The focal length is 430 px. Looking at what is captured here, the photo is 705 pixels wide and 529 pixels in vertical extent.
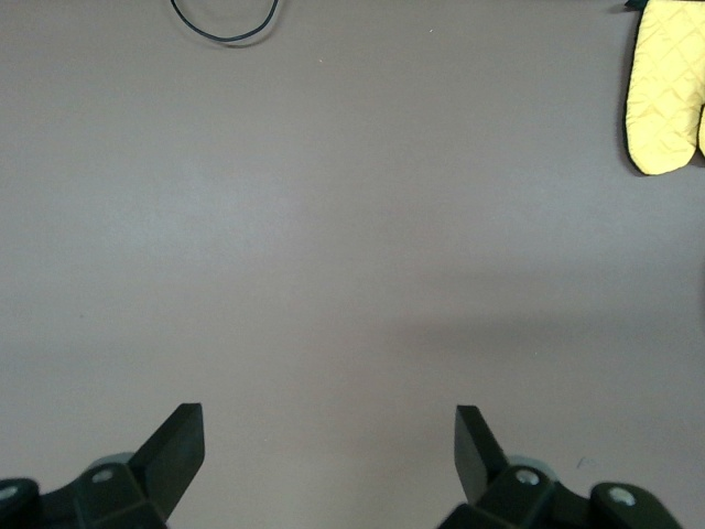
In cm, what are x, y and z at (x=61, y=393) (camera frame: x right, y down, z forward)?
(-42.3, 17.9, 60.7)

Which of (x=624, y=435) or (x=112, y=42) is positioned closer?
(x=112, y=42)

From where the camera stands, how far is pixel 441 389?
0.612m

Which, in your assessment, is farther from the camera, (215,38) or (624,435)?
(624,435)

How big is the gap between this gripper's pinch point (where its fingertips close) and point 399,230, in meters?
0.452

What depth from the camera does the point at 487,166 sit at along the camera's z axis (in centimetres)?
59.1

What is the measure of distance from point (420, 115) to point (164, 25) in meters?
0.368

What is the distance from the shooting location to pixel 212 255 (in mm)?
595

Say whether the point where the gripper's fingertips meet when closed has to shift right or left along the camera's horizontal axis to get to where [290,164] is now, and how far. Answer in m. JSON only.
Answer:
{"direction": "left", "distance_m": 0.080}

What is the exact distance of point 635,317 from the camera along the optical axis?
608mm

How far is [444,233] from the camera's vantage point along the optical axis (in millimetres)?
596

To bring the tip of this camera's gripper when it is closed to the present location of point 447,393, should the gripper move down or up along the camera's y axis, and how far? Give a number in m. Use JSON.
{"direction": "down", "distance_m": 0.117}

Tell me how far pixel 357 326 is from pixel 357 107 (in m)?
0.303

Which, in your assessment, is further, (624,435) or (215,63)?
(624,435)

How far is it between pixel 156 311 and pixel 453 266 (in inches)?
16.61

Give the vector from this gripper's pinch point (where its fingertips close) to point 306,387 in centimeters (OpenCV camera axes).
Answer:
(-6.0, 10.6, 44.5)

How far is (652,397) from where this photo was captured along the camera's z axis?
616 millimetres

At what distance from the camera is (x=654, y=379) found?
614 mm

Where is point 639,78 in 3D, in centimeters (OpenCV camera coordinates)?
(38.1, -25.6, 56.8)

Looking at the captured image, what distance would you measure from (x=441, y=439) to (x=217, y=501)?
13.38 inches

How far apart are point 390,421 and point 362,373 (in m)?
0.082

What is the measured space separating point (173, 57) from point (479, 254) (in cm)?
50.0

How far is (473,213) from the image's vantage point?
59.5 centimetres

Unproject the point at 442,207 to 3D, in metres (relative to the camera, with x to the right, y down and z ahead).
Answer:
(0.120, -0.086, 0.594)

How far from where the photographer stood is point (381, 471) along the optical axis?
0.619 metres
